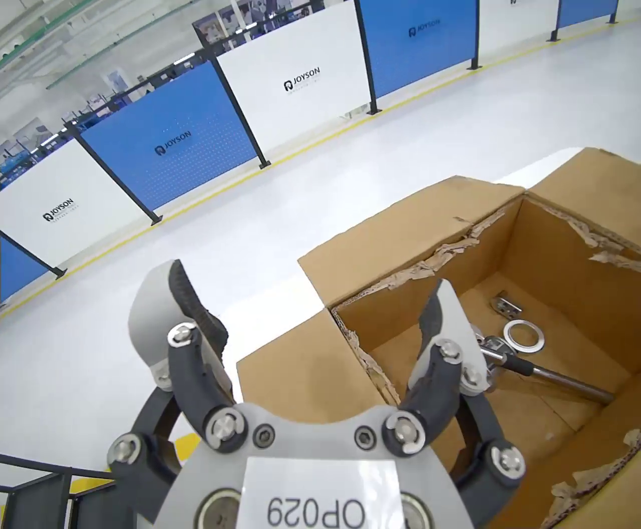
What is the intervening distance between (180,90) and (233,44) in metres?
0.64

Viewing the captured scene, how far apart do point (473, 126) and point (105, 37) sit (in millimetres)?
4616

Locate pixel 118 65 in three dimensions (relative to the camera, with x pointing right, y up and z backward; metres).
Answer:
(-2.633, 2.796, -3.010)

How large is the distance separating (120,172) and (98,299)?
51.98 inches

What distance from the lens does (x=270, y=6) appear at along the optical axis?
2.79m

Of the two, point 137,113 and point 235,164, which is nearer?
point 137,113

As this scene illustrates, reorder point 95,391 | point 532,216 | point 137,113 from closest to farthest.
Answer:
point 532,216, point 95,391, point 137,113

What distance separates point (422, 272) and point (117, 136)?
3.04 m

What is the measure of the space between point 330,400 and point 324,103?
3086mm

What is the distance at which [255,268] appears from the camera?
1.65 metres

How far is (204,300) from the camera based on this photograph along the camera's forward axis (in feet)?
5.24

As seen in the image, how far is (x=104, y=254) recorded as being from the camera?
8.559 ft

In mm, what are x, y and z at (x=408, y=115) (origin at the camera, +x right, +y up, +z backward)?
(1073, 1663, -2534)

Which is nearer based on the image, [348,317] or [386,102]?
[348,317]

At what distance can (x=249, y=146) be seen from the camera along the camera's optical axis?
2636mm

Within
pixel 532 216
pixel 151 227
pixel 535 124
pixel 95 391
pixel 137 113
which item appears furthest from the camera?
pixel 151 227

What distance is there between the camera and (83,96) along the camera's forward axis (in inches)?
109.75

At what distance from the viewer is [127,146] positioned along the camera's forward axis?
89.53 inches

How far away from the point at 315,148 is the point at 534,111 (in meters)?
2.03

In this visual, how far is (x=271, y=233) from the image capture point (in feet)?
6.11

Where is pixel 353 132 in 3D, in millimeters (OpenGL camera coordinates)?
(500, 1537, -2670)

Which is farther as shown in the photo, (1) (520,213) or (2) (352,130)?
(2) (352,130)

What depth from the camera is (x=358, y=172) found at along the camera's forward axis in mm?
2082
